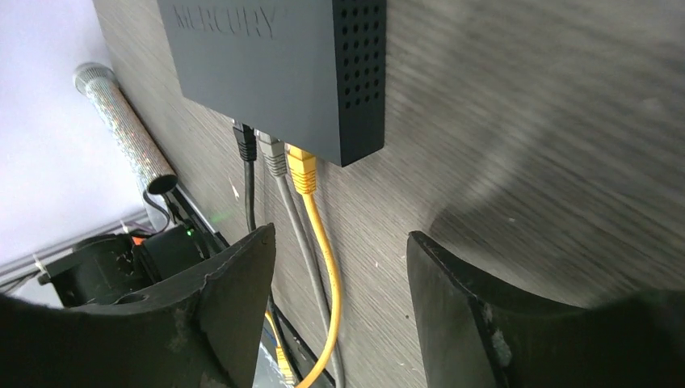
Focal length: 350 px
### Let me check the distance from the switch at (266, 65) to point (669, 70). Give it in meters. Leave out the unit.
0.128

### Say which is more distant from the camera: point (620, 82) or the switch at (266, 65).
switch at (266, 65)

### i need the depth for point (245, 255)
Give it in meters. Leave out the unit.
0.108

